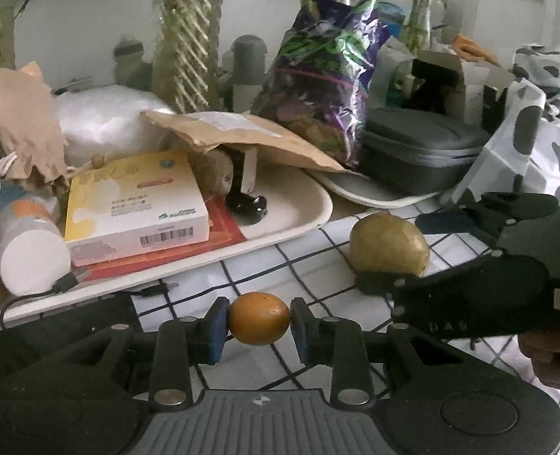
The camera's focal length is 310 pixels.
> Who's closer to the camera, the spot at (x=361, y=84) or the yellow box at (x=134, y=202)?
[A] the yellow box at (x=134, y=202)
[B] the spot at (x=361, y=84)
A
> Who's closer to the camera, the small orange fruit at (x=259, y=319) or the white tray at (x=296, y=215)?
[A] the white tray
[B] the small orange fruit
B
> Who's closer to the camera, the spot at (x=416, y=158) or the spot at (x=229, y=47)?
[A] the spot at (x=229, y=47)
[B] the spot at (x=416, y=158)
B
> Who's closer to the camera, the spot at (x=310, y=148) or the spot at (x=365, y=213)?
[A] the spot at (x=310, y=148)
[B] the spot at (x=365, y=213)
A
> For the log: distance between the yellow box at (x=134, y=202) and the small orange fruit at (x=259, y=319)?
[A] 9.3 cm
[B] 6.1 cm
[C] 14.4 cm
C
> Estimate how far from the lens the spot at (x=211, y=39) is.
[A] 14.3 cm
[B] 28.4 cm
B
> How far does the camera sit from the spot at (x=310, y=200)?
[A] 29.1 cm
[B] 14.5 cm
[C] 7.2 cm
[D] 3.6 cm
A
